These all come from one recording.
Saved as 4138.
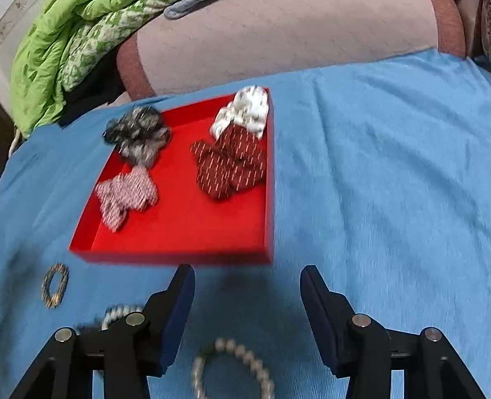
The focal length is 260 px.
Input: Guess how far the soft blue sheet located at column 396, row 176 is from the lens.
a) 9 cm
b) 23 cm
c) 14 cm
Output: b) 23 cm
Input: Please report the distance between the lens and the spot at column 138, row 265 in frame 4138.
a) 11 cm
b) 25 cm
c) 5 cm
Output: b) 25 cm
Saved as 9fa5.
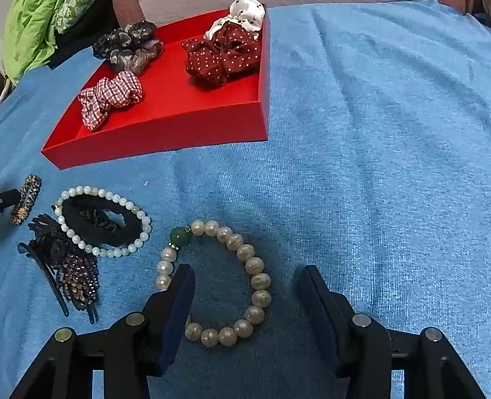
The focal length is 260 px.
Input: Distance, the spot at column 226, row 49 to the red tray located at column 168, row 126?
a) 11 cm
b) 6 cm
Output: a) 11 cm
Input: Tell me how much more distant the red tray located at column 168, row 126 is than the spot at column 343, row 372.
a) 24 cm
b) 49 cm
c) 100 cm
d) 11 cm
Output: d) 11 cm
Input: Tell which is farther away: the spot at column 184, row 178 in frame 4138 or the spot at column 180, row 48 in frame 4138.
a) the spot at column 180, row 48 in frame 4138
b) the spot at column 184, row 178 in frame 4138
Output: a) the spot at column 180, row 48 in frame 4138
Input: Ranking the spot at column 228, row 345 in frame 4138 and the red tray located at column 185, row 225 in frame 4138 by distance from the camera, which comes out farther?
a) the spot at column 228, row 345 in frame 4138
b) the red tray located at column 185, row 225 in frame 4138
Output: b) the red tray located at column 185, row 225 in frame 4138
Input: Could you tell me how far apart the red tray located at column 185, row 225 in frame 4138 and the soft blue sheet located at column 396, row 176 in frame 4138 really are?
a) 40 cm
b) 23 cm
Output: b) 23 cm
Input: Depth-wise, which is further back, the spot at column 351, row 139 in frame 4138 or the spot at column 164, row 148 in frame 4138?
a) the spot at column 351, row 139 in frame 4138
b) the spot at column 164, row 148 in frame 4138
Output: b) the spot at column 164, row 148 in frame 4138
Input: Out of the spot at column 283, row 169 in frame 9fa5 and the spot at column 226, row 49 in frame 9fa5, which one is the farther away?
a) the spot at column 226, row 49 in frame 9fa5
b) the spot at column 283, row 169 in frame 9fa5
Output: a) the spot at column 226, row 49 in frame 9fa5
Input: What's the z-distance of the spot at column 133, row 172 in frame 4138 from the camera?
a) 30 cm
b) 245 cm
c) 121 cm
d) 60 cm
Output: a) 30 cm
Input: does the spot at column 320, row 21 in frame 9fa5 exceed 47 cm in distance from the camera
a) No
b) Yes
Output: a) No
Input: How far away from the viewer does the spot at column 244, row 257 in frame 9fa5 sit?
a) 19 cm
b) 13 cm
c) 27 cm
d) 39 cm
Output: b) 13 cm
